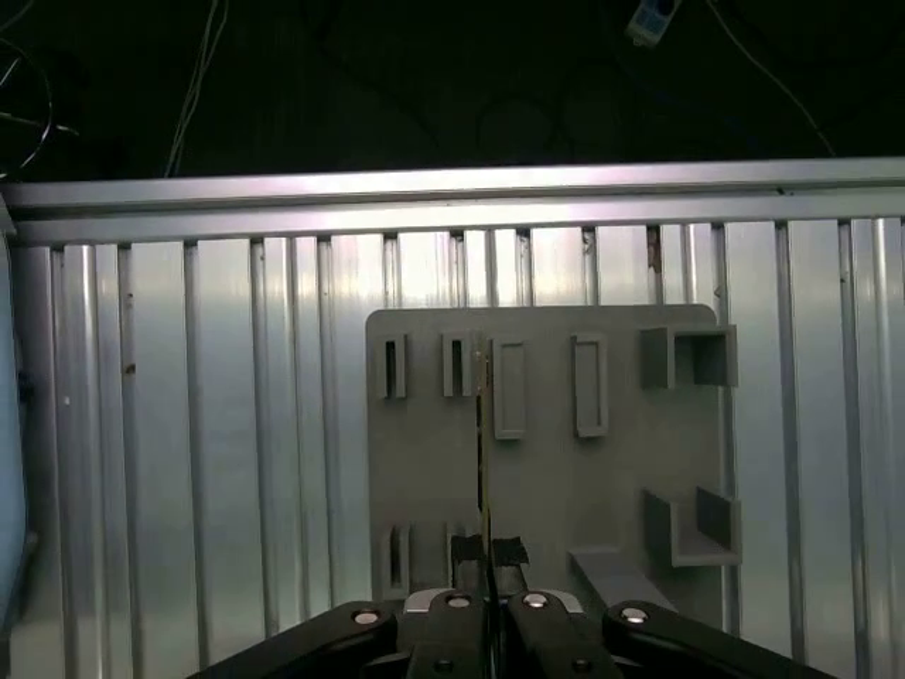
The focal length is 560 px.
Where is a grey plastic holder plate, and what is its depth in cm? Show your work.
Position in the image: (588, 442)
Edges: (370, 469), (721, 464)
Apparent size = √((721 − 370)² + (469 − 464)²) = 351 px
Physical size ≈ 20.7 cm
Depth = focal length × physical size ÷ apparent size = 560 × 20.7 ÷ 351 = 33.0 cm
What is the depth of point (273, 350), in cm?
33.4
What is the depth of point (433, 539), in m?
0.33
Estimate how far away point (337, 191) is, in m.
0.33
